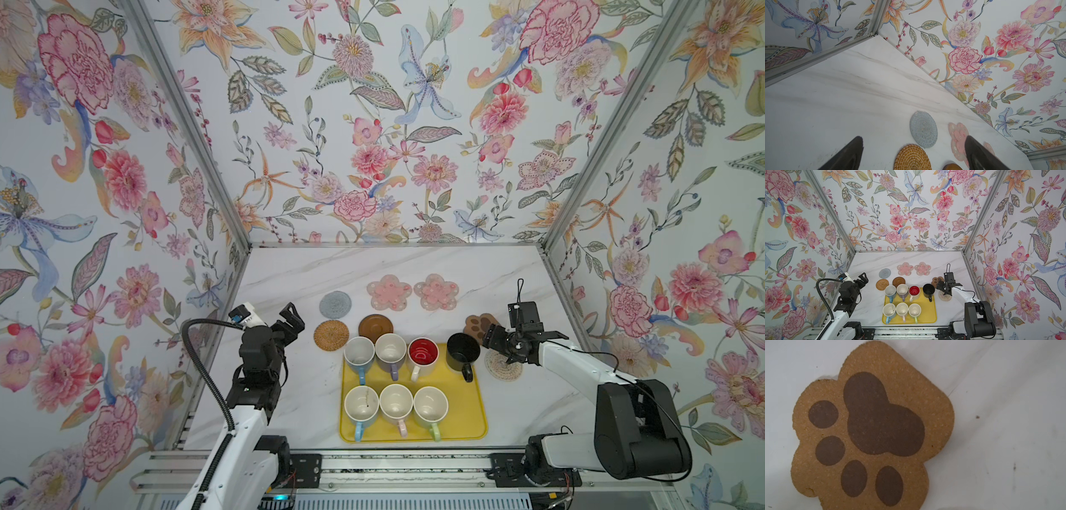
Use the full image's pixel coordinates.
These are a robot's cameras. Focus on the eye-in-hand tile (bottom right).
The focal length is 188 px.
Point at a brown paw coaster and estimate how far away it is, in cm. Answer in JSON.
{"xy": [873, 433], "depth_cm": 13.3}
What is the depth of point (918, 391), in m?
0.125
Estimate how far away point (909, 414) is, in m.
0.127
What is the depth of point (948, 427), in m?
0.120
